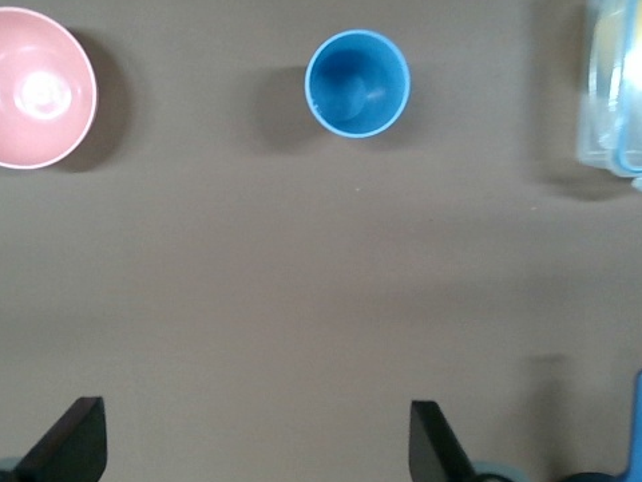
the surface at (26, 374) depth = 0.533m
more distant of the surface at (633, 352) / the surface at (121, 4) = the surface at (633, 352)
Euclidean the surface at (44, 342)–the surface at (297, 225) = 0.291m
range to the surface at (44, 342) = 0.529m
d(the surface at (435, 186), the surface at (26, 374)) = 0.472m
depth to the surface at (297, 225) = 0.534m
